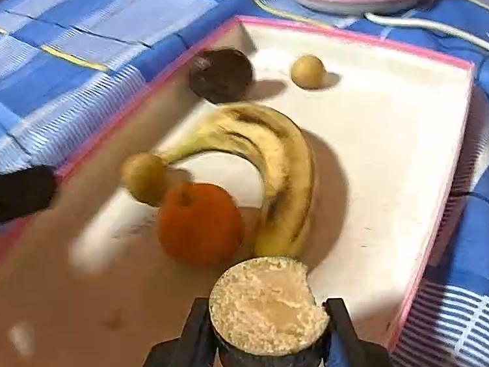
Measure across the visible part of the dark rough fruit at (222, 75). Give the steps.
Actual size: about 4.3 cm
Opposite edges: (188, 75), (253, 75)
Apparent size = 253 - 188 = 65 px
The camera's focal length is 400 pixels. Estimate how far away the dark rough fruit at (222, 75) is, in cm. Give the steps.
Depth = focal length * actual size / apparent size = 400 * 4.3 / 65 = 26.5 cm
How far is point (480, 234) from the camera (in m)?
0.168
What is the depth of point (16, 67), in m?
0.394
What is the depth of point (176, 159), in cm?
23.8
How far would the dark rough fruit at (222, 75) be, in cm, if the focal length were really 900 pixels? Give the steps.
Depth = focal length * actual size / apparent size = 900 * 4.3 / 65 = 59.5 cm
